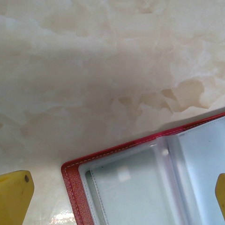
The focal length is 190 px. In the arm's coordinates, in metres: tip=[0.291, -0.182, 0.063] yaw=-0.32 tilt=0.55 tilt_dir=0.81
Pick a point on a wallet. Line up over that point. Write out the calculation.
Wallet: pixel (196, 154)
Where the gripper would land: (108, 160)
Offset right in the picture ≈ 0.074 m
Offset up in the picture ≈ 0.002 m
Picture right, in the arm's axes = (cos(yaw), sin(yaw)) = (cos(-0.32), sin(-0.32)) = (0.949, -0.315)
Picture up, in the arm's axes = (-sin(yaw), cos(yaw)) = (0.315, 0.949)
Move = offset right × picture right + offset up × picture up = 0.074 × (0.949, -0.315) + 0.002 × (0.315, 0.949) = (0.071, -0.021) m
Target = tip + move = (0.291, -0.182) + (0.071, -0.021) = (0.362, -0.203) m
Distance to move = √(0.071² + (-0.021)²) = 0.074 m
Lined up before moving (within 0.02 m)? 0.074 ≥ 0.02, so no
